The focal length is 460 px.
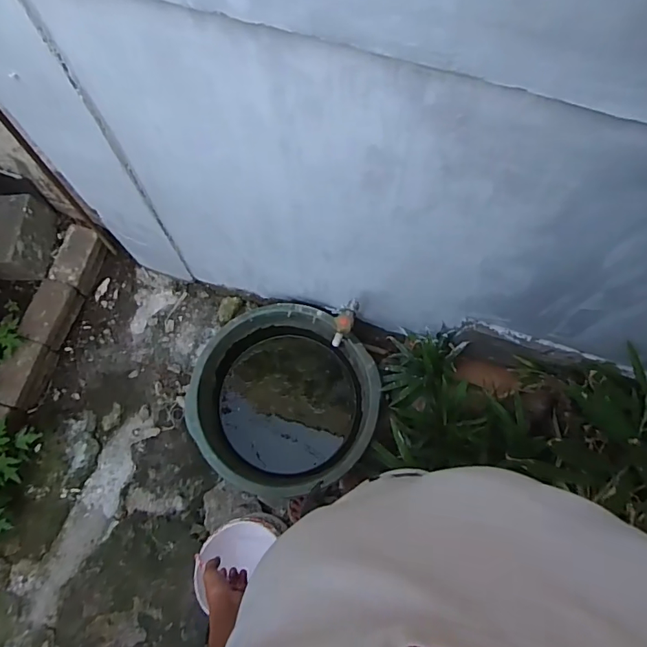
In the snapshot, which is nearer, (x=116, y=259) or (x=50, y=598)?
(x=50, y=598)

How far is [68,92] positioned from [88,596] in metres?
1.401

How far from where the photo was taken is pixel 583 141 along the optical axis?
24.32 inches

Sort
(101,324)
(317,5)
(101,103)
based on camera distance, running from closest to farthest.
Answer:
(317,5) → (101,103) → (101,324)

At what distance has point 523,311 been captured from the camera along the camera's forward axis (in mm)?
1169

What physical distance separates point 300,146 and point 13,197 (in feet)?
4.429

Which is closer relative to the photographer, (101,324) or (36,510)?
(36,510)

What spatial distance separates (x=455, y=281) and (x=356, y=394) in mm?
564

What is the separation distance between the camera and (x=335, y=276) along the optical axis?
1272 mm

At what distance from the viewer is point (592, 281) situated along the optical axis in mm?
929

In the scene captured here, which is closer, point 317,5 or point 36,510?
point 317,5

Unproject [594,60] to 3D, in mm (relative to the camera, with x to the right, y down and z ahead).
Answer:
(300, -291, 512)

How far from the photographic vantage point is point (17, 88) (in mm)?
904

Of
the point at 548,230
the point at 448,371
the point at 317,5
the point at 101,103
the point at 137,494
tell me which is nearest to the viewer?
the point at 317,5

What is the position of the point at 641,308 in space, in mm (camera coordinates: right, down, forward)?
(680, -32, 990)

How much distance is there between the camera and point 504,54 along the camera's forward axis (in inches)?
21.05

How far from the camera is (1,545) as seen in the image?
144.4 cm

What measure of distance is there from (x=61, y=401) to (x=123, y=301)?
0.410 meters

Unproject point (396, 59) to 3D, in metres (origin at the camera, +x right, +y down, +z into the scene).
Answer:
(0.091, -0.330, 0.578)

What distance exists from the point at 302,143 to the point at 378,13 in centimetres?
30.4

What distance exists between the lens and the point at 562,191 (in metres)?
0.715

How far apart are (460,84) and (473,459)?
36.88 inches

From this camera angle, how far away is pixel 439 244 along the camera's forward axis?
96.9cm
